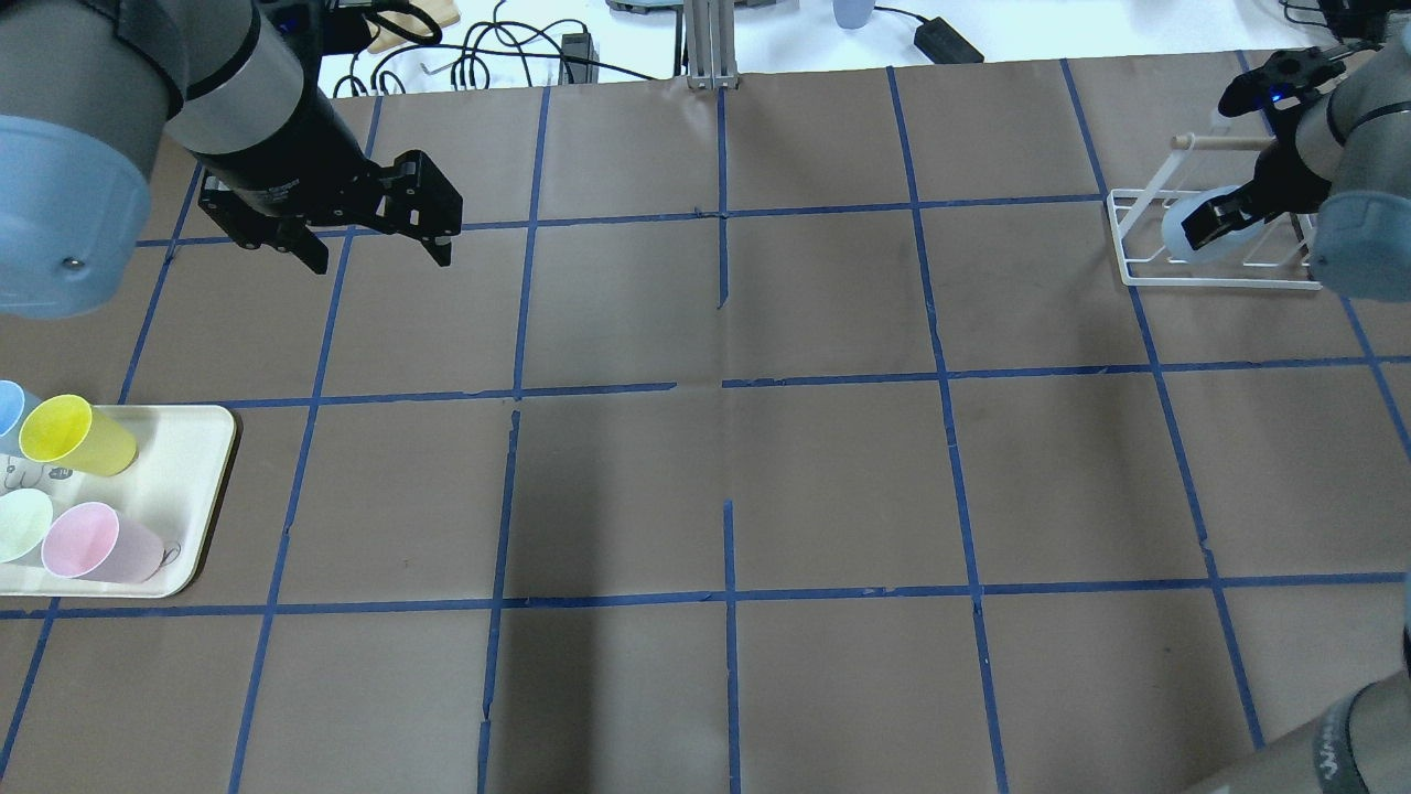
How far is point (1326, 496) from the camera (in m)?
0.80
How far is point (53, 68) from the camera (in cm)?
26.2
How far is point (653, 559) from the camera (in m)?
0.80
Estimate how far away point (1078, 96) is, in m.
1.03
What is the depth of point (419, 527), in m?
0.83
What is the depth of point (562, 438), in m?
0.87
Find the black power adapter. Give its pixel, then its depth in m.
(936, 39), 1.164 m
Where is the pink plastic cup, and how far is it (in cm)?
(92, 540), 79.9 cm
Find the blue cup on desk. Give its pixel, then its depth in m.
(852, 14), 1.191 m
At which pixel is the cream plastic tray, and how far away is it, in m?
(174, 478), 0.869 m
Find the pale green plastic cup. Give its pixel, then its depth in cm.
(27, 516), 81.0 cm
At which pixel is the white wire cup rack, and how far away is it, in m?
(1185, 145), 0.778 m
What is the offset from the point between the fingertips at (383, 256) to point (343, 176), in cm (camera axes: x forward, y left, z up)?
-12.0, -2.8, 2.4
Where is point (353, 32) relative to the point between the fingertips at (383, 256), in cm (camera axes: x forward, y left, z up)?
-11.3, -3.0, 11.1
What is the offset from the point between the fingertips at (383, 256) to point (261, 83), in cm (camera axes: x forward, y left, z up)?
-19.3, -2.3, 4.8
